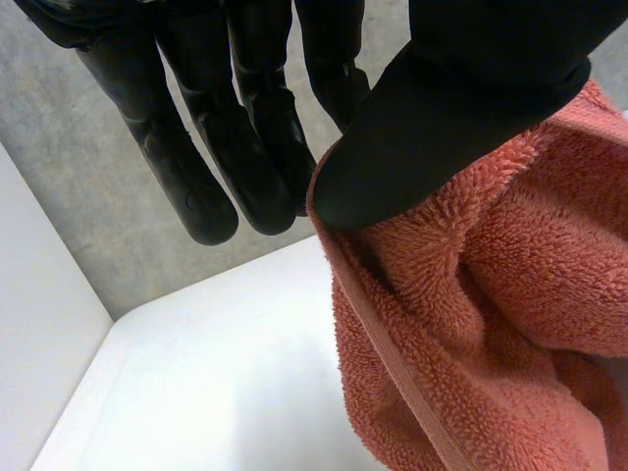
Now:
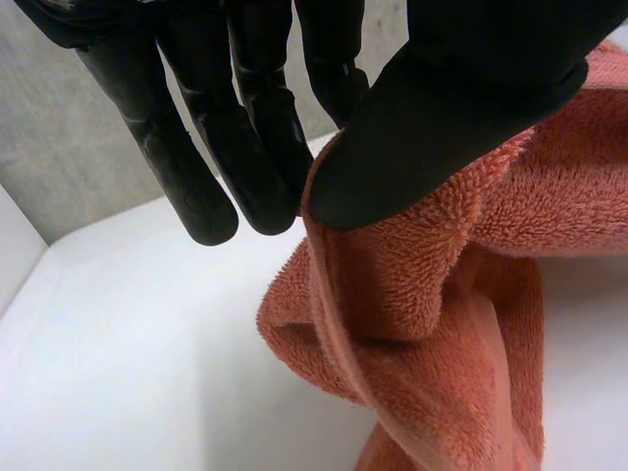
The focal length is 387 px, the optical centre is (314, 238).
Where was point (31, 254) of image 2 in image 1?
[99, 331]
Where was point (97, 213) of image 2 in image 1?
[158, 290]
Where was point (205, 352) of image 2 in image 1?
[265, 448]
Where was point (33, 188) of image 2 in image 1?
[105, 269]
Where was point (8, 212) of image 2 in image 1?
[83, 292]
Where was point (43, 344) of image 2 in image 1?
[109, 428]
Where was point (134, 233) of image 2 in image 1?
[193, 311]
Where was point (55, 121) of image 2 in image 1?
[128, 209]
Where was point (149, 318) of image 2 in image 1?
[209, 406]
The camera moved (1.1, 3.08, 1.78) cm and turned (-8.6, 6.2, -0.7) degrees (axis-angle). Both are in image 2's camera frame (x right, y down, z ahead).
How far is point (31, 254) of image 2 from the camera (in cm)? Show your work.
In image 1: (99, 331)
Lens distortion: small
Corrected for the turn = (99, 331) rotated by (8.6, -6.2, 0.7) degrees = (46, 273)
Parallax in y = 273 - 254 = 19 px
Pixels from centre = 273 - 238 = 35 px
Depth = (focal length * move down - pixels from centre * move ahead) / parallax = (387 * 3.08 - 35 * 1.78) / 19 = (1191.96 - 62.3) / 19 = 1129.66 / 19 = 59.5 cm
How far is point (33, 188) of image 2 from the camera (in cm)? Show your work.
In image 1: (105, 269)
Lens distortion: small
Corrected for the turn = (105, 269) rotated by (8.6, -6.2, 0.7) degrees = (47, 208)
Parallax in y = 208 - 188 = 20 px
Pixels from centre = 208 - 238 = -30 px
Depth = (focal length * move down - pixels from centre * move ahead) / parallax = (387 * 3.08 - (-30) * 1.78) / 20 = (1191.96 - (-53.4)) / 20 = 1245.36 / 20 = 62.3 cm
